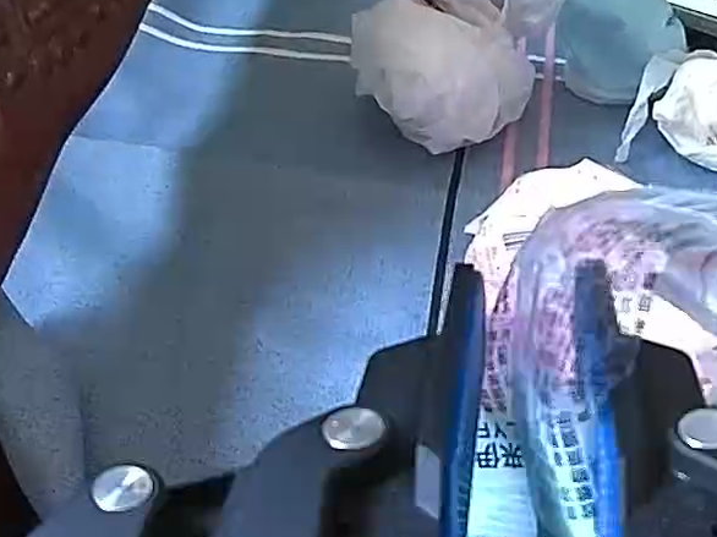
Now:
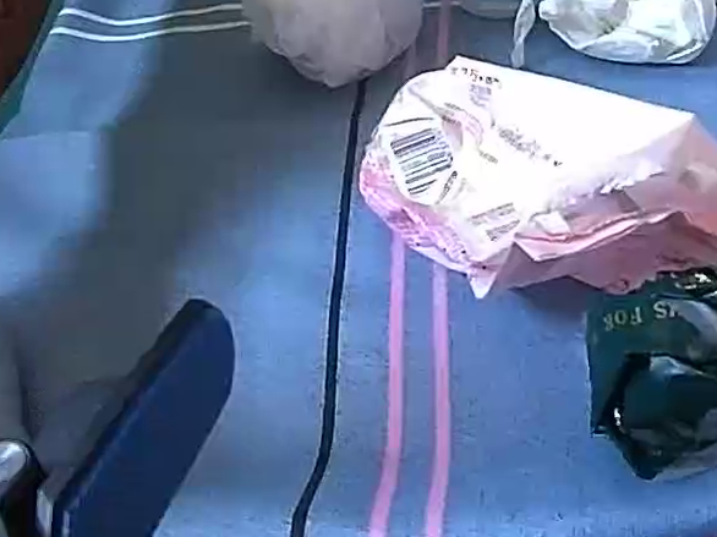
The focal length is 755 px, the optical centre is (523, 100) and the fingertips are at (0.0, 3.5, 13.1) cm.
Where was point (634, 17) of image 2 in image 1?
out of view
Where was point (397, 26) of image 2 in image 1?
[509, 101]
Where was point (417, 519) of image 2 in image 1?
out of view
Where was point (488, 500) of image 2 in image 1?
out of view
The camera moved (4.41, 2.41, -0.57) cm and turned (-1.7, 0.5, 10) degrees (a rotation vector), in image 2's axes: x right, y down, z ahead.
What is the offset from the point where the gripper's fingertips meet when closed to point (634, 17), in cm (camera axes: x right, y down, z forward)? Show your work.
In image 1: out of view, so can't triangulate
Depth by eye ≈ 31.1 cm
Right of the camera = (x − centre x) × depth ÷ focal length = (634 − 523) × 31.1 ÷ 755 = 4.6 cm
Down from the camera = (y − centre y) × depth ÷ focal length = (17 − 100) × 31.1 ÷ 755 = -3.4 cm
Offset = (right, down, depth) − fingertips = (4.6, -3.4, 31.1) − (0.0, 3.5, 13.1) = (4.6, -6.9, 18.0) cm
Between the fingers? no
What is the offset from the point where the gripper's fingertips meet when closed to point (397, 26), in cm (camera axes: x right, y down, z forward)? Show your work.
In image 1: (509, 101)
Lens distortion: small
With the camera's turn undone = (509, 101) rotated by (1.7, -0.5, -10) degrees = (501, 82)
Disparity in x = 501 − 397 = 104 px
Pixels from centre = 501 − 523 = -22 px
Depth = (focal length × move right − pixels from centre × move ahead) ÷ disparity = (755 × 4.41 − (-22) × (-0.57)) ÷ 104 = (3329.55 − 12.54) ÷ 104 = 3317.01 ÷ 104 = 31.9 cm
Right of the camera = (x − centre x) × depth ÷ focal length = (397 − 523) × 31.9 ÷ 755 = -5.3 cm
Down from the camera = (y − centre y) × depth ÷ focal length = (26 − 100) × 31.9 ÷ 755 = -3.1 cm
Offset = (right, down, depth) − fingertips = (-5.3, -3.1, 31.9) − (0.0, 3.5, 13.1) = (-5.3, -6.6, 18.8) cm
Between the fingers? no
